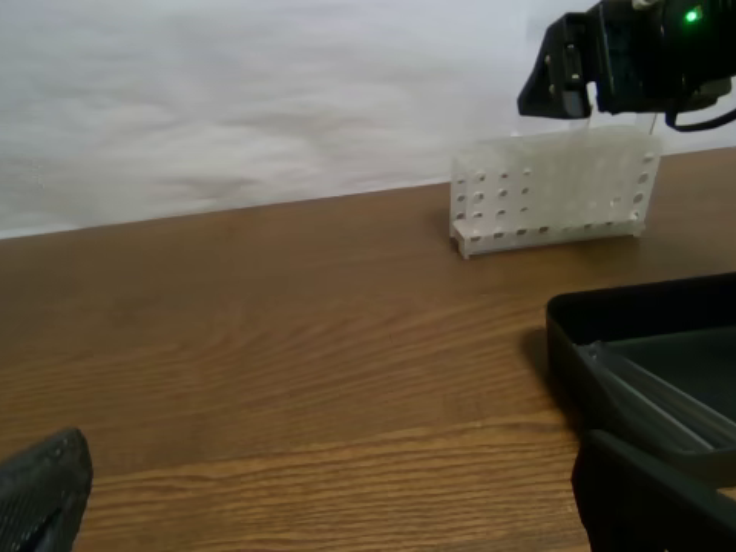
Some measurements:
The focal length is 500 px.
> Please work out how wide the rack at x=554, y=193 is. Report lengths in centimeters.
10.4
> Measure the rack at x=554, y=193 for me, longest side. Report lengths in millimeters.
188
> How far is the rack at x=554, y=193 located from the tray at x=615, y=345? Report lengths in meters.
0.165
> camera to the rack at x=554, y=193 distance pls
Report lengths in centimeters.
45.4
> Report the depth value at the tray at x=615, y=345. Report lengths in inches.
13.6
